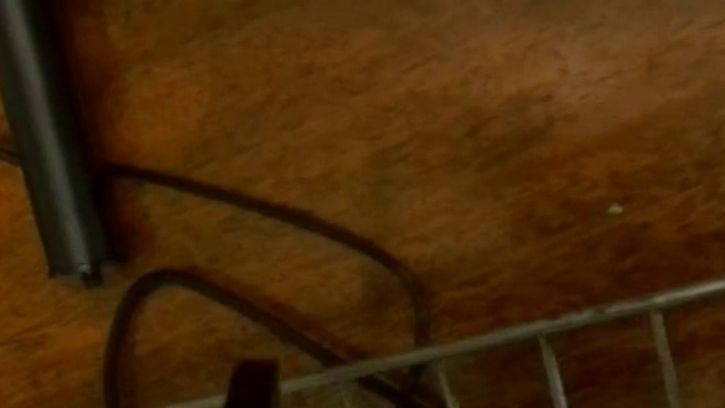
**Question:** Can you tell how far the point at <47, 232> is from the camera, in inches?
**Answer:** The point at <47, 232> has a depth from the camera of 8.8 in.

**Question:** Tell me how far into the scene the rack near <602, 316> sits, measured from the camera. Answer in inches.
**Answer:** In this image, the depth of the rack near <602, 316> is roughly 8.7 in.

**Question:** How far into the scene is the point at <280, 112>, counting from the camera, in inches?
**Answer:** Measured from the camera, the point at <280, 112> is 9.1 in away.

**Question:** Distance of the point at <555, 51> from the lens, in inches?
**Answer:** From the viewpoint of this photo, the point at <555, 51> is 8.6 in away.

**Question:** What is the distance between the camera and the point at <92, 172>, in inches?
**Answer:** In camera coordinates, the point at <92, 172> has a depth of 8.9 in.

